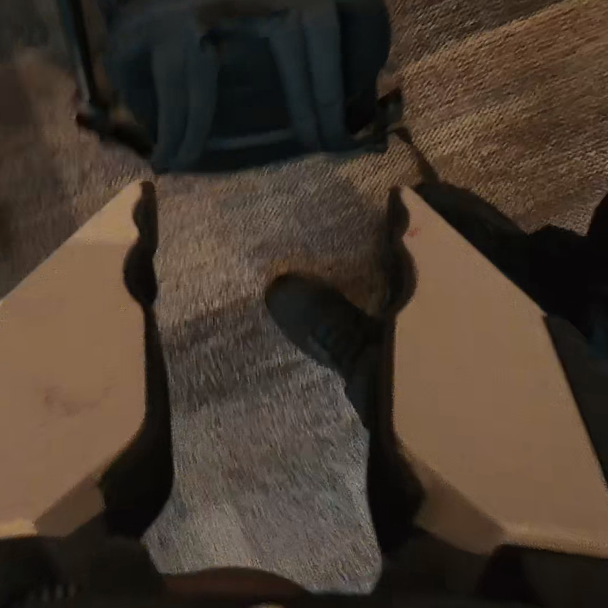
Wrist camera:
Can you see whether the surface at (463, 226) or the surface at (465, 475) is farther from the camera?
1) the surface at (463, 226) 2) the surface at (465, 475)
1
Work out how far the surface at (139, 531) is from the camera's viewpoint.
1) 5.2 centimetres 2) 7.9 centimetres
2
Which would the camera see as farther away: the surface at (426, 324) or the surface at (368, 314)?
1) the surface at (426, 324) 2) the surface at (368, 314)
2
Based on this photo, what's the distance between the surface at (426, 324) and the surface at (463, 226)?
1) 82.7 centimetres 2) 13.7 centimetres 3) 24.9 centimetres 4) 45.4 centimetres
1
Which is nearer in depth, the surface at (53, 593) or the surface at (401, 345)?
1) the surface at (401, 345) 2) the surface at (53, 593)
2
